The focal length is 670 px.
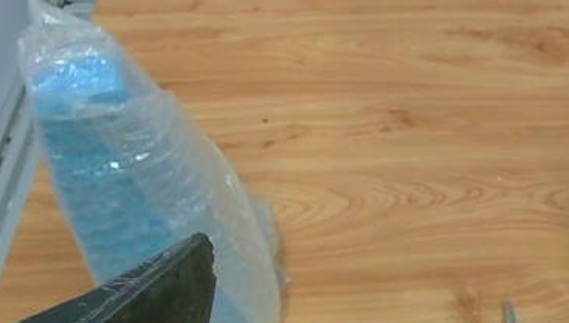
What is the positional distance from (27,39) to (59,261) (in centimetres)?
22.7

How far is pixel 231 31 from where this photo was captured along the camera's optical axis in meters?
0.646

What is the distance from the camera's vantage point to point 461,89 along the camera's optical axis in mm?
569

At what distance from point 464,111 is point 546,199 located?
10.9 cm

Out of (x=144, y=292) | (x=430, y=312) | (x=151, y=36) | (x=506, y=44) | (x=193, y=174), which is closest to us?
(x=144, y=292)

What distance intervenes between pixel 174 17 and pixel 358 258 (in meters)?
0.321

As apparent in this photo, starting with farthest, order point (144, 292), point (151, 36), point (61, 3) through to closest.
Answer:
point (61, 3) > point (151, 36) > point (144, 292)

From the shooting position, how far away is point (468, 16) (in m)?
0.630

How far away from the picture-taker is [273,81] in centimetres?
60.0

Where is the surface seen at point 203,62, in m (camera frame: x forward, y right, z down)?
(0.622, -0.068, -0.087)

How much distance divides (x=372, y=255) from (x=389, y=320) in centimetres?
5.2

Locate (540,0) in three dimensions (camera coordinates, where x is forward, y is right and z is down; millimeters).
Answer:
(637, 254, -161)

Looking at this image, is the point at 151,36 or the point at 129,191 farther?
the point at 151,36

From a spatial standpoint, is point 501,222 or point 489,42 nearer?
point 501,222

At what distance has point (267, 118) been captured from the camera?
571 mm

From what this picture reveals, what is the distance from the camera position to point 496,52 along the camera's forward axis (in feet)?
1.956

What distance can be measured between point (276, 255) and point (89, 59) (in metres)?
0.217

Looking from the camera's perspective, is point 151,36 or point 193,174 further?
point 151,36

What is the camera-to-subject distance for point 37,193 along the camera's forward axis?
1.801ft

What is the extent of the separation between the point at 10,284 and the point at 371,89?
310 millimetres

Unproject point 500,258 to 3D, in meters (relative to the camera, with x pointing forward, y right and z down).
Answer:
(0.459, 0.153, 0.069)

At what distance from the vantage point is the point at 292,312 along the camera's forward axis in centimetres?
45.4

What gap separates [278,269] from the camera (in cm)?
46.9
